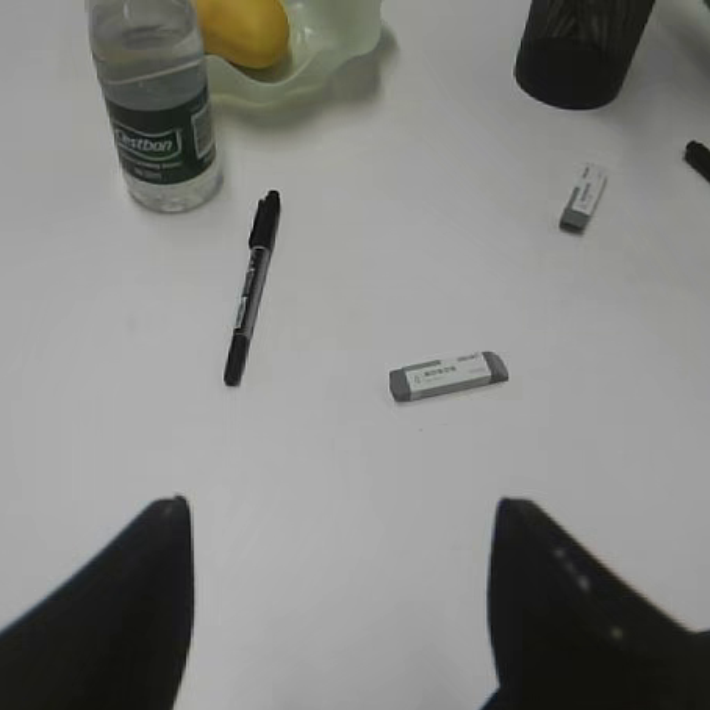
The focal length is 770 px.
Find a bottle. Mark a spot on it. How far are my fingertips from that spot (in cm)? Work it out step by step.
Where the fingertips would meet: pixel (343, 557), depth ≈ 12.0 cm
Bottle: pixel (146, 43), depth ≈ 38.8 cm
Ahead = object depth - fingertip depth = 38.8 - 12.0 = 26.8 cm
Right of the fingertips ≈ -9.4 cm
Down from the fingertips ≈ -18.7 cm
Total distance = sqrt(ahead^2 + right^2 + down^2) = sqrt(26.8^2 + (-9.4)^2 + (-18.7)^2) = 34.0 cm
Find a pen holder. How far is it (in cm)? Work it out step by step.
Pixel: (577, 46)
Opposite edges: (518, 54), (634, 54)
Span in pixels = 634 - 518 = 116 px
True span ≈ 7.9 cm
Depth = focal length * true span / span in pixels = 770 * 7.9 / 116 = 52.4 cm
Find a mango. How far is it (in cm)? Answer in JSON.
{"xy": [244, 32], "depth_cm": 51.4}
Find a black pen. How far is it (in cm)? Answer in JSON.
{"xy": [268, 215], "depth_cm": 46.7}
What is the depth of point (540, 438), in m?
0.396
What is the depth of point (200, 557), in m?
0.348
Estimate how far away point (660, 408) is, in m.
0.411
